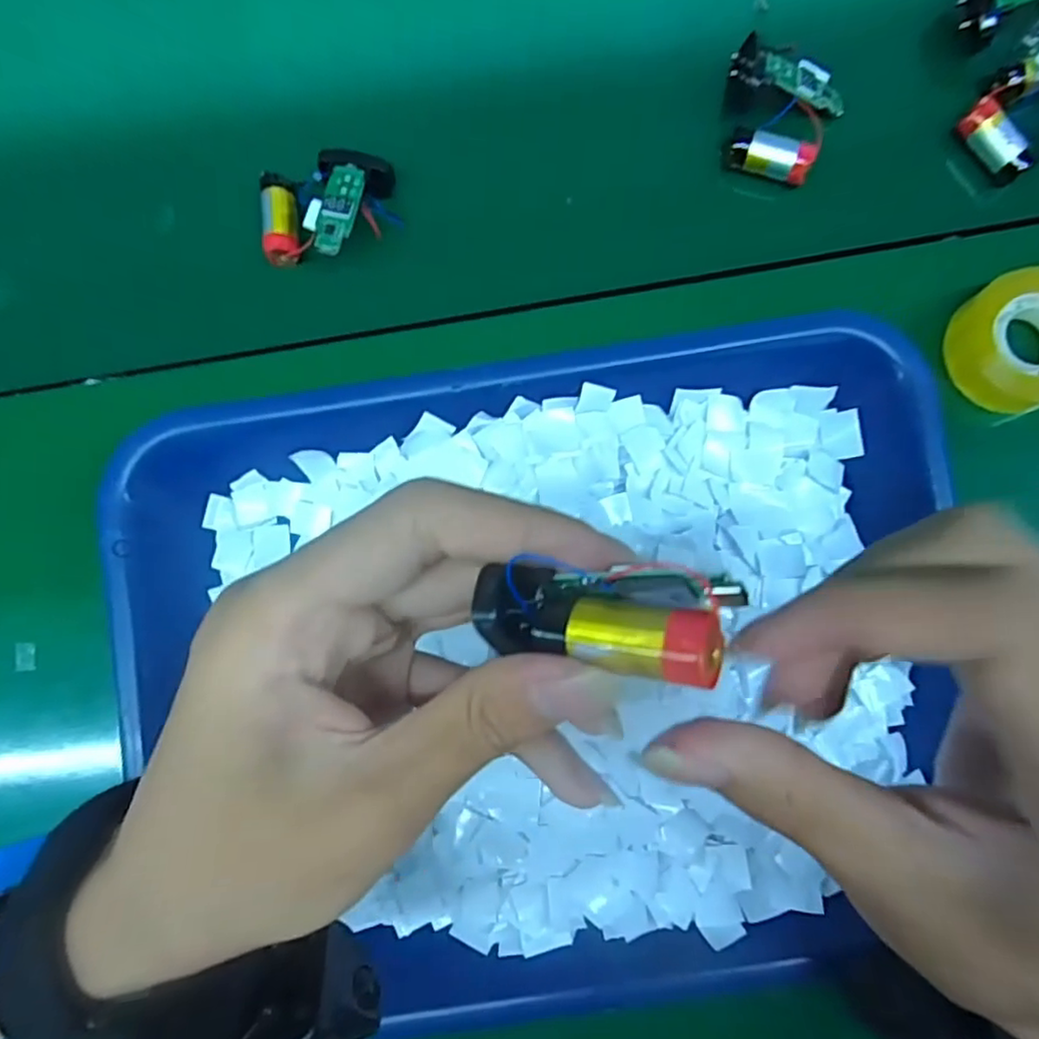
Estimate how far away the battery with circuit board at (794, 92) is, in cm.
28.3
